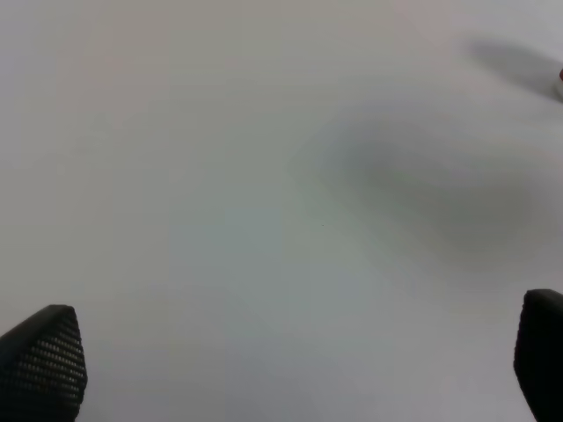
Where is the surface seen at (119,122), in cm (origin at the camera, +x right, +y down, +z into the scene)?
(-14.2, -7.7, 46.6)

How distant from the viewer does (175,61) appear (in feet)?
1.677

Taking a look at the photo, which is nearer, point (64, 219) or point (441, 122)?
point (64, 219)

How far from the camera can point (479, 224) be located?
0.432 m

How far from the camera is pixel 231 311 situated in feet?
1.244

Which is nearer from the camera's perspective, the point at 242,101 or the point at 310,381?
the point at 310,381

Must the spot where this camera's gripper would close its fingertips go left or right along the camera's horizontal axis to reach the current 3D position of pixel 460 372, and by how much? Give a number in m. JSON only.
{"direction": "right", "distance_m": 0.116}

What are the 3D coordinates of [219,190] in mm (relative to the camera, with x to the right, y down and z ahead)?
(-52, -17, 435)

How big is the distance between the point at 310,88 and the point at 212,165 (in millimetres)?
128

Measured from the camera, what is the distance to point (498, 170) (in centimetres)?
46.4

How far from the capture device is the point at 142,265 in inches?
15.54

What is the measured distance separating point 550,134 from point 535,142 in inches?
0.77

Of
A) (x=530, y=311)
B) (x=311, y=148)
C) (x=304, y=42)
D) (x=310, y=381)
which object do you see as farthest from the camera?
(x=304, y=42)

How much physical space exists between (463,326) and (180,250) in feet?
0.697

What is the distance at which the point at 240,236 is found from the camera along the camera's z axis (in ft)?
1.352

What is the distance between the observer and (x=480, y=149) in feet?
1.558

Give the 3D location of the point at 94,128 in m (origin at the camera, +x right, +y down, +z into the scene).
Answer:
(-0.162, -0.071, 0.461)

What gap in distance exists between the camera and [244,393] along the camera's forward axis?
0.350 meters

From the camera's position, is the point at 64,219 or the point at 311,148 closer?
the point at 64,219

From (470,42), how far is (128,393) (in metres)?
0.457

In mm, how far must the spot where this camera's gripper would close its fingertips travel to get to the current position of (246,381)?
250

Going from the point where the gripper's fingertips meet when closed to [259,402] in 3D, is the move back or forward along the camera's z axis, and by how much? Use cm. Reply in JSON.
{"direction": "forward", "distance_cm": 22.8}

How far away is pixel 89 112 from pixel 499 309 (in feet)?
1.211

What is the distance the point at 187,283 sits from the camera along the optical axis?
38.9cm

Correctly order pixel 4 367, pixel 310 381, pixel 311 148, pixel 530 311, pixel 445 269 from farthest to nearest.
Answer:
pixel 311 148 → pixel 445 269 → pixel 310 381 → pixel 530 311 → pixel 4 367

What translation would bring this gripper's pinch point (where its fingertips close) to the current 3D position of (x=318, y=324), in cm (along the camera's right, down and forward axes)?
(2.1, 5.2, 25.8)

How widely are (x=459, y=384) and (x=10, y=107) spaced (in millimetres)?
422
